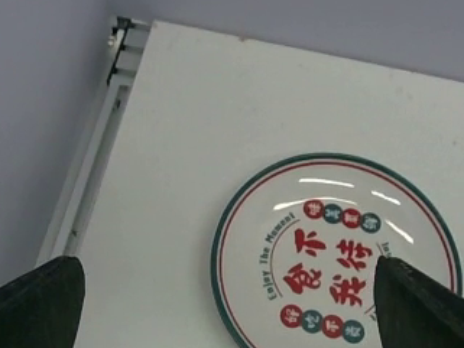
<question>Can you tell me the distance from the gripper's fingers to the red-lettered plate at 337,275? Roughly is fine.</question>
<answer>approx. 32 cm</answer>
